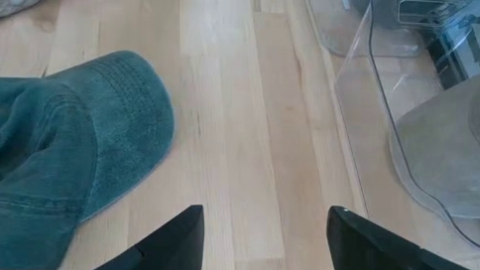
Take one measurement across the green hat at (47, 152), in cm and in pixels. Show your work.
Actual size ≈ 15.7 cm
Edges: (35, 78), (65, 253)
Size in pixels = √((65 − 35)² + (253 − 78)²) = 178 px
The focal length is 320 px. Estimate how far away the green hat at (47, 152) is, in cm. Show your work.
Depth = focal length × actual size ÷ size in pixels = 320 × 15.7 ÷ 178 = 28.2 cm
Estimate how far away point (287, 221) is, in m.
0.310
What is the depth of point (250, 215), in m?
0.308
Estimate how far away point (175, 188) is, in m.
0.310
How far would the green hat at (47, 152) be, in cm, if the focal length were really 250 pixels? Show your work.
Depth = focal length × actual size ÷ size in pixels = 250 × 15.7 ÷ 178 = 22.1 cm
